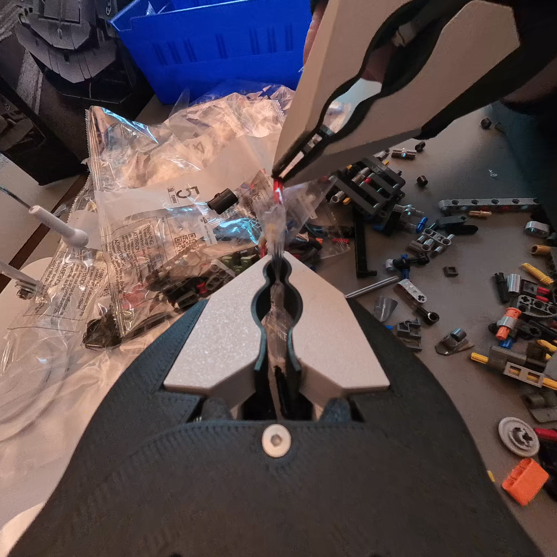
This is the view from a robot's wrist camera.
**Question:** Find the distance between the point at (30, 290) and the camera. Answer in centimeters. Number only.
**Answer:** 20.2

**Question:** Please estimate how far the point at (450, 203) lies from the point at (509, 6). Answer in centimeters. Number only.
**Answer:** 15.3

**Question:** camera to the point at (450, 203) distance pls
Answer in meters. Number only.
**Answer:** 0.215

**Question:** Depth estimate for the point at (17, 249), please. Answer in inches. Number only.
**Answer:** 10.6

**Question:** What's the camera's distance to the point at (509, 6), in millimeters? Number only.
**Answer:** 84

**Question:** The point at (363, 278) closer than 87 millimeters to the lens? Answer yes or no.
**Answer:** No.

